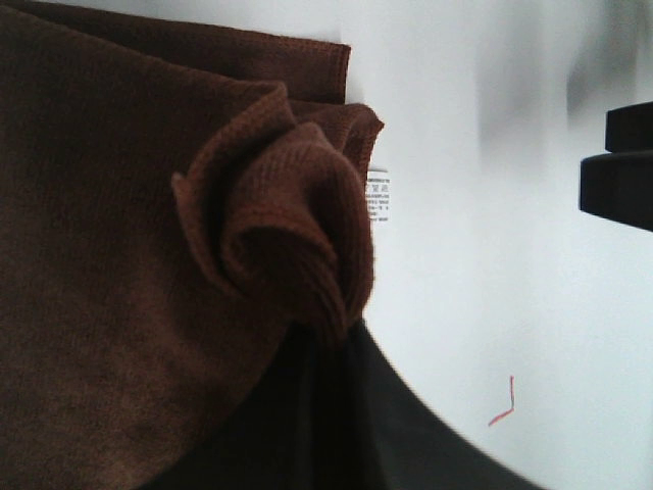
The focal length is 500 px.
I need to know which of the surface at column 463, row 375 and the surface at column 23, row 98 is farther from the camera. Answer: The surface at column 463, row 375 is the more distant one.
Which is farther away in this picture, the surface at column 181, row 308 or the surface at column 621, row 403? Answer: Farther: the surface at column 621, row 403
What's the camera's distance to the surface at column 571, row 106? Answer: It's 31 cm away.
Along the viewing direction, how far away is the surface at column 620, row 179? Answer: The depth is 20 cm.
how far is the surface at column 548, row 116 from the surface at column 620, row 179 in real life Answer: It's about 11 cm.
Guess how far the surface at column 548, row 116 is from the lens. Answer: It's 30 cm away.
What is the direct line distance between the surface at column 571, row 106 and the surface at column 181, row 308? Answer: Looks like 26 cm.
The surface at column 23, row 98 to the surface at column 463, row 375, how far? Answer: About 26 cm.
